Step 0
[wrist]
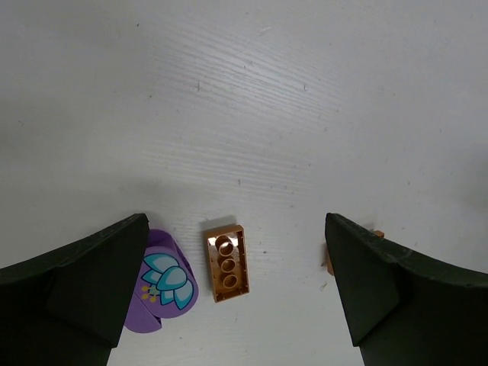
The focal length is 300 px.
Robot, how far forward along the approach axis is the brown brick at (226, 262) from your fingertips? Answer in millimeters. 29 mm.
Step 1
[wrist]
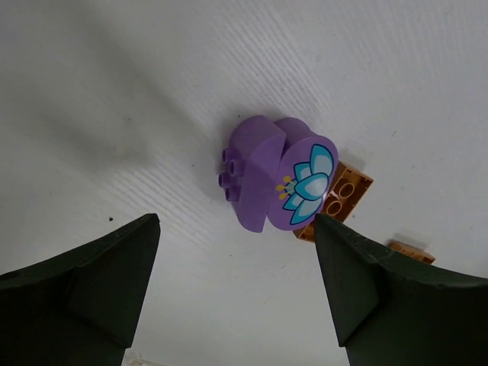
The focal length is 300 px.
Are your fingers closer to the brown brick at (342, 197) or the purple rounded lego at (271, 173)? The purple rounded lego.
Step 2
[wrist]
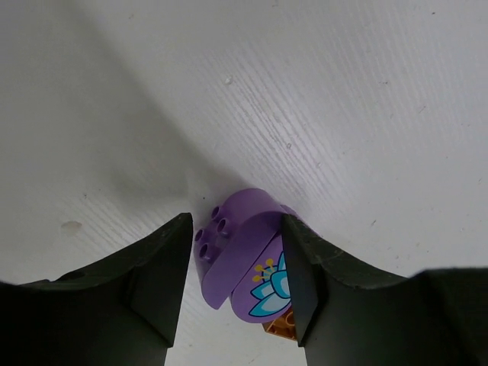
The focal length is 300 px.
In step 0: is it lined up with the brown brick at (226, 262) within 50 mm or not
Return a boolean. False
